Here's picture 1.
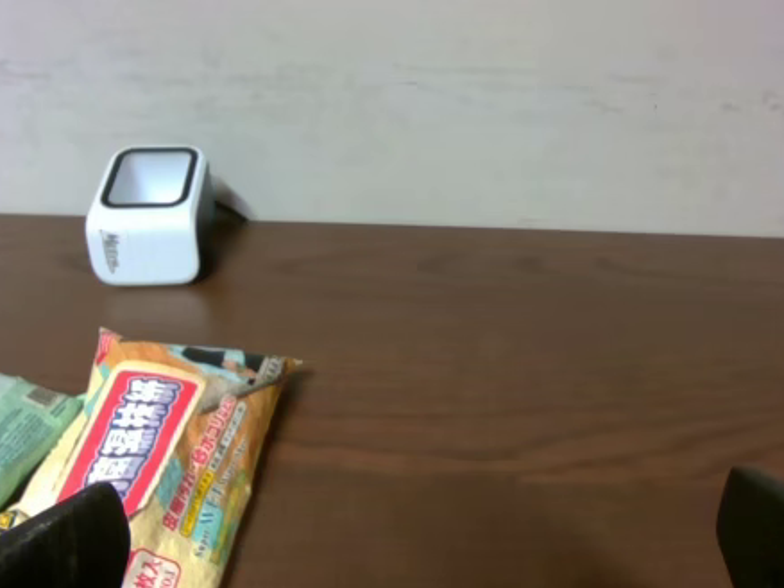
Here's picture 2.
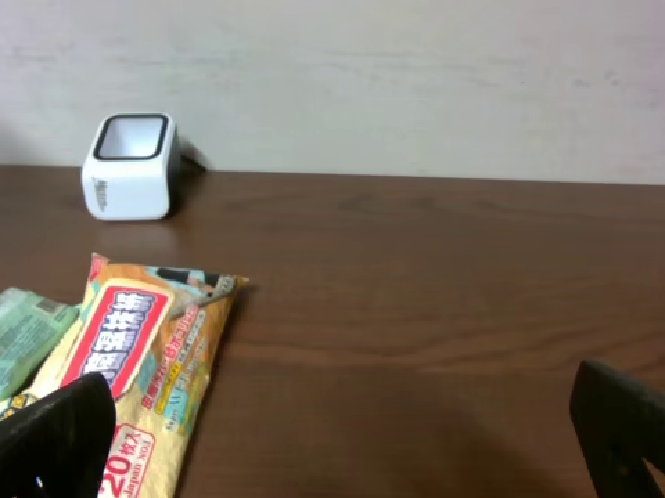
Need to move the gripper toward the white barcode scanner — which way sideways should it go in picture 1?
left
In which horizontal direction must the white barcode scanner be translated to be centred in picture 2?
right
